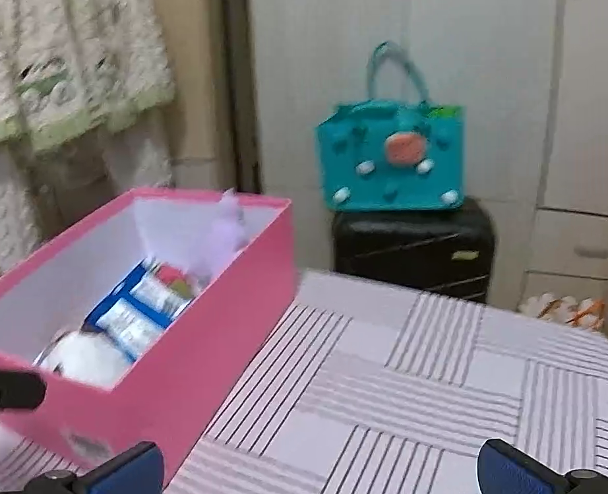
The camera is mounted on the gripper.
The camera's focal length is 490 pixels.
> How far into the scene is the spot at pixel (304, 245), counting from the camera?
Approximately 129.5 cm.
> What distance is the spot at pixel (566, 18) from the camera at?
Estimated at 90.6 cm.
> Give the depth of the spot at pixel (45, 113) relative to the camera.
About 91.1 cm.
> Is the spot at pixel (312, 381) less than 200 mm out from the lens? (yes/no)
no
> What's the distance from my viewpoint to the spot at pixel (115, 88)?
It's roughly 108.2 cm from the lens.
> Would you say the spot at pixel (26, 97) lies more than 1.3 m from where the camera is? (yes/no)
no
